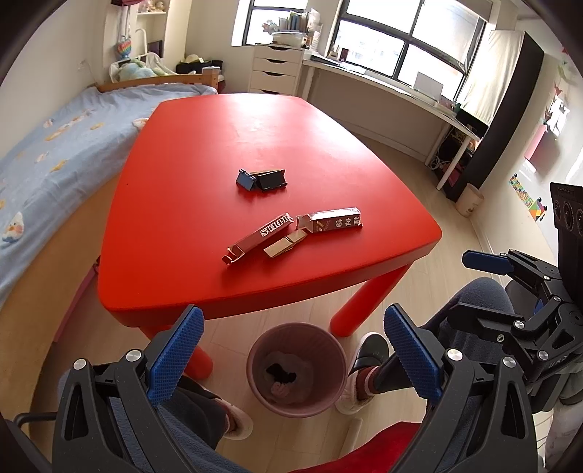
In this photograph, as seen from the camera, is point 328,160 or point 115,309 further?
point 328,160

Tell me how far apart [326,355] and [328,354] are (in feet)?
0.035

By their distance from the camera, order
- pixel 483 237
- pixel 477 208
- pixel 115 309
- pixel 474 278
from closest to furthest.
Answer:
pixel 115 309, pixel 474 278, pixel 483 237, pixel 477 208

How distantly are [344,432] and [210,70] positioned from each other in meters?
1.454

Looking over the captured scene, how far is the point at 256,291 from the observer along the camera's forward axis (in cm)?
20.8

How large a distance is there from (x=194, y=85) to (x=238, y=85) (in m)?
1.310

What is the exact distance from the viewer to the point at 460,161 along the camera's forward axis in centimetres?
136.7

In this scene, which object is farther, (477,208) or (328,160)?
(477,208)

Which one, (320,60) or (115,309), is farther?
(320,60)

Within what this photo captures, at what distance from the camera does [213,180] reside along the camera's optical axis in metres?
0.300

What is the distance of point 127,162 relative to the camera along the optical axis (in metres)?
0.298

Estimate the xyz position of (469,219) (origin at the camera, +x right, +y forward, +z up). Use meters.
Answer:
(1.439, 1.420, 0.224)

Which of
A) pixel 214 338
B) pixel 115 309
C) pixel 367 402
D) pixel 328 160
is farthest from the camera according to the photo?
pixel 214 338

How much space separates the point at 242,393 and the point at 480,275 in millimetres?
1397

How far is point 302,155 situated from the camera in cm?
39.5

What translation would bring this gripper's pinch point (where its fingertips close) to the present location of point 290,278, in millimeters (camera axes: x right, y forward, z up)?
(-3, 93, 4)

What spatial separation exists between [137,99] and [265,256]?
113.7cm

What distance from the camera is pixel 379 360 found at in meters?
0.564

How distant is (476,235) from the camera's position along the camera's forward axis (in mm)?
1307

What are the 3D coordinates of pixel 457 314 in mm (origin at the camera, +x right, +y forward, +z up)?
(99, 104, -41)

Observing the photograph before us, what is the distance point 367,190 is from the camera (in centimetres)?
36.1

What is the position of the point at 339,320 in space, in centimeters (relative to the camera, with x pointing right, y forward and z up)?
(13.4, 63.6, -21.8)

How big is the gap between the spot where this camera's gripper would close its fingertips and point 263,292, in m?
0.086

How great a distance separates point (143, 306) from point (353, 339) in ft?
2.127

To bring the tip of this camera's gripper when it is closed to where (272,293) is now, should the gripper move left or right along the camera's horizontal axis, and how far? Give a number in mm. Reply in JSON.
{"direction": "left", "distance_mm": 21}

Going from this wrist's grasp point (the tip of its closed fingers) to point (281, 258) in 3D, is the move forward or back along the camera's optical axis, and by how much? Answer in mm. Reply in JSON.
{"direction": "forward", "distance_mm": 106}

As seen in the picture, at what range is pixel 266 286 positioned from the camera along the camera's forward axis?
21.2 centimetres
